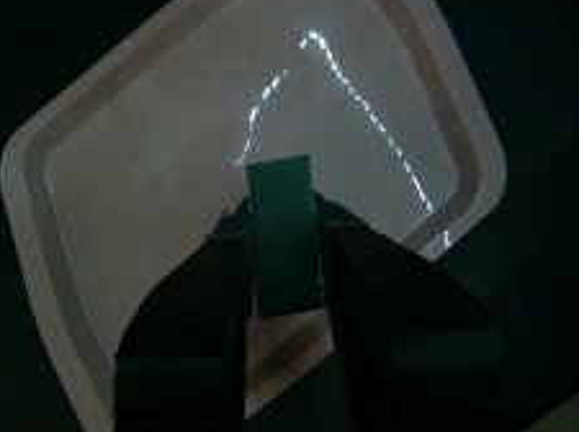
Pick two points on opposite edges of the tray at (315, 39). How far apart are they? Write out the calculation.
Actual size ~ 21.7 cm
Opposite edges: (27, 285), (448, 30)
Apparent size = sqrt((448 - 27)**2 + (285 - 30)**2) = 492 px
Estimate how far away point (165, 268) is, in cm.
19.3
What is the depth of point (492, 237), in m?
0.186
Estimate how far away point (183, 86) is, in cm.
20.6
